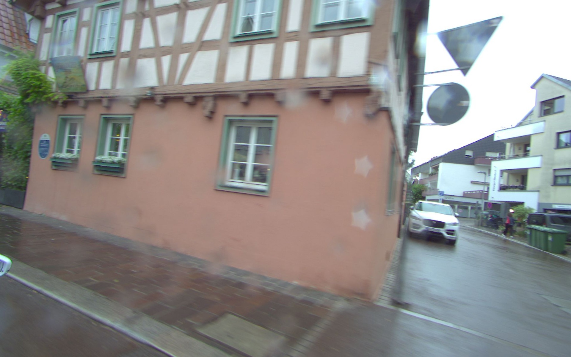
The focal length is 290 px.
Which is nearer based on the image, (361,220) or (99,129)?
(361,220)

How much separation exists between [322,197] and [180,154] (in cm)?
294

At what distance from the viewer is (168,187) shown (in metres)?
5.76

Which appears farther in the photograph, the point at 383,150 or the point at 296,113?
the point at 296,113

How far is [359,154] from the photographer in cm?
437

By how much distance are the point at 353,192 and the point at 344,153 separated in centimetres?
58

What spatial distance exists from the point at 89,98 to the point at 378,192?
262 inches

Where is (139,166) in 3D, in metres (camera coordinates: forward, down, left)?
(6.10, -0.40, 3.06)

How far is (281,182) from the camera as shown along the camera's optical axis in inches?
191

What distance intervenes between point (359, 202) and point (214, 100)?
317cm

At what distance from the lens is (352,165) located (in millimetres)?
4413

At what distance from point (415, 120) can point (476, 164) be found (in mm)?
51609

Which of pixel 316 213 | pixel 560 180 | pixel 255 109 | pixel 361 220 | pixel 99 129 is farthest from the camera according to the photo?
pixel 560 180

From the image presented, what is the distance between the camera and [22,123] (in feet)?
24.6

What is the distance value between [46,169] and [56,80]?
2.18 metres

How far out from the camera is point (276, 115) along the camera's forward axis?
4.88 m

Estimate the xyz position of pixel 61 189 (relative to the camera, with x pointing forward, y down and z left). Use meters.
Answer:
(7.20, 0.08, 5.53)

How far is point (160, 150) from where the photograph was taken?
5931mm

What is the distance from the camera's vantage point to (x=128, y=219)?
6140 mm

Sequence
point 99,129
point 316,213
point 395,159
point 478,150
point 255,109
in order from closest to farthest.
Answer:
1. point 316,213
2. point 255,109
3. point 395,159
4. point 99,129
5. point 478,150

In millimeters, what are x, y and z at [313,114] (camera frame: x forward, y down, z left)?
(4669, -1096, -415)

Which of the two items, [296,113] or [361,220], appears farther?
[296,113]

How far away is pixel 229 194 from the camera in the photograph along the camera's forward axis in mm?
5227
